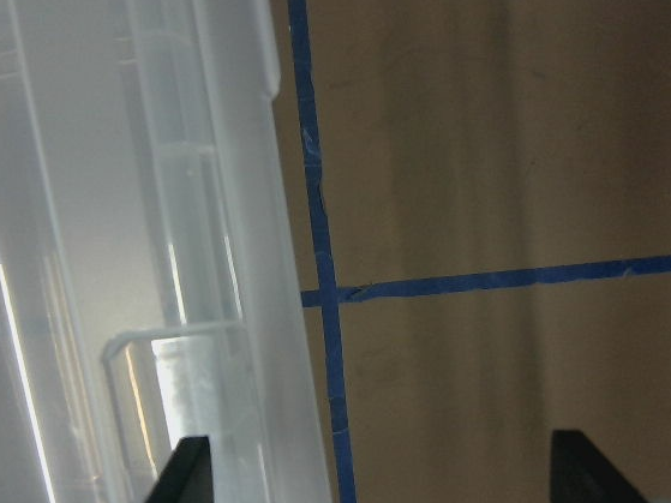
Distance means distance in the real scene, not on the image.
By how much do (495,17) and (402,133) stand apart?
0.264ft

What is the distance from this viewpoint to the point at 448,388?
336 millimetres

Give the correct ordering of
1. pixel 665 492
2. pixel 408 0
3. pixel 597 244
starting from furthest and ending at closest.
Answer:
pixel 665 492 > pixel 597 244 > pixel 408 0

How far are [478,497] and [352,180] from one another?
212mm

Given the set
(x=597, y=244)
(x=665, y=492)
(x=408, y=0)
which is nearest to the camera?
(x=408, y=0)

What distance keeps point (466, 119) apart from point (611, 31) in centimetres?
9.2

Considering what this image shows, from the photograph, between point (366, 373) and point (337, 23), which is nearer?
point (337, 23)

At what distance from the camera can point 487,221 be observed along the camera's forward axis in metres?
0.320

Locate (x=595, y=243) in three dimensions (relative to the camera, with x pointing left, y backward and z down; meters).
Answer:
(-0.151, -0.321, -0.005)

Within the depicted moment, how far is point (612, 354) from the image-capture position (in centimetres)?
33.1

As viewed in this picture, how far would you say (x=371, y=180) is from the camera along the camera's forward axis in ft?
1.037

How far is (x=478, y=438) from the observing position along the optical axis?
34.1 centimetres

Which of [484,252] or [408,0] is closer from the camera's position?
[408,0]

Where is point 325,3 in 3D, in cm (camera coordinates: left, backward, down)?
(0.5, -30.1, -13.6)

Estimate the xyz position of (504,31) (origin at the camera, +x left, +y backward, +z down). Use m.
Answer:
(-0.093, -0.303, -0.121)

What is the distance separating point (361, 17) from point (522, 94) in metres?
0.099

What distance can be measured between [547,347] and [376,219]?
0.129 meters

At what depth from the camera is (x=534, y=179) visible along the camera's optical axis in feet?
1.036

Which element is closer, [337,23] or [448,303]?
[337,23]

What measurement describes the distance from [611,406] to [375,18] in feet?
0.879

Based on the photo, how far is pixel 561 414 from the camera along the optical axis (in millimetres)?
338

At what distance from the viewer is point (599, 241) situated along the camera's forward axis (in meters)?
0.321

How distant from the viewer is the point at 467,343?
0.331 m
